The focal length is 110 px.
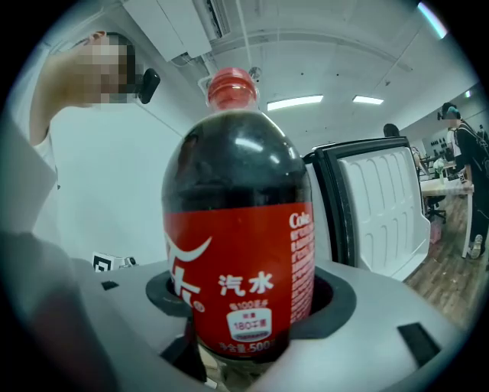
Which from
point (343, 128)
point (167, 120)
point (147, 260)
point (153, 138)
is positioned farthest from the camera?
point (343, 128)

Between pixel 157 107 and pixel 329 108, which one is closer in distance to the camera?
pixel 157 107

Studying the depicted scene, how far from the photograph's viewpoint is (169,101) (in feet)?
3.368

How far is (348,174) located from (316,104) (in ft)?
13.920

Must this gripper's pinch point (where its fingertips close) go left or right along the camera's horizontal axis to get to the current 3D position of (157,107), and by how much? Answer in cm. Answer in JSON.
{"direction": "left", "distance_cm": 89.0}

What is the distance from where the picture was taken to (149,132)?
735 millimetres

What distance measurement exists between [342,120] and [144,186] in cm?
600.8

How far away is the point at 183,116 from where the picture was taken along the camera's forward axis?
133.5cm

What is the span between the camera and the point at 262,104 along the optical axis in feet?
8.696

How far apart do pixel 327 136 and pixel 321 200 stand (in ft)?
19.504

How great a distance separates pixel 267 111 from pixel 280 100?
1.401 metres

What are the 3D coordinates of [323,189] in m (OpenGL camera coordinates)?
(0.188, 0.015, -0.251)

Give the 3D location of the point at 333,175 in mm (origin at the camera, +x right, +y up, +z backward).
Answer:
(186, 42, -206)

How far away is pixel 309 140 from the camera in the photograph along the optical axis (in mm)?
4549

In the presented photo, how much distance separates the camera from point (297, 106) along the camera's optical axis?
282.9 cm

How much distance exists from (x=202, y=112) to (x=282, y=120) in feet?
8.873

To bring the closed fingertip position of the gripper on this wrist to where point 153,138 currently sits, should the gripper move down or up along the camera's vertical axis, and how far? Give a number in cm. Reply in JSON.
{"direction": "up", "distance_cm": 54.7}

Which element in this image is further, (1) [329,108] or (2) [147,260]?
(1) [329,108]

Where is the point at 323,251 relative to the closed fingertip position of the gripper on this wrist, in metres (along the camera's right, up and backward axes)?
(0.241, -0.116, -0.183)

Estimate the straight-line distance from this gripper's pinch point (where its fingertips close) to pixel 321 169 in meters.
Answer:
0.244

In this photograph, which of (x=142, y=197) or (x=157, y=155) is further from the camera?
(x=157, y=155)

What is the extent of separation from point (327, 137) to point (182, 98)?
5609 mm

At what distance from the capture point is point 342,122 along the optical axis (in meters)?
3.437

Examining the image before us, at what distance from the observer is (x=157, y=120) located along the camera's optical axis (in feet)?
2.745

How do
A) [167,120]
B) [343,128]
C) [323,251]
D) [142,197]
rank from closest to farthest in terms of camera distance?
[323,251], [142,197], [167,120], [343,128]

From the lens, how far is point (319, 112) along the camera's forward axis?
10.099 feet

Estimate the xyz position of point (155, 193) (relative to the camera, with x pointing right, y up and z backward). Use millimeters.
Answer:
(-668, 16, -720)
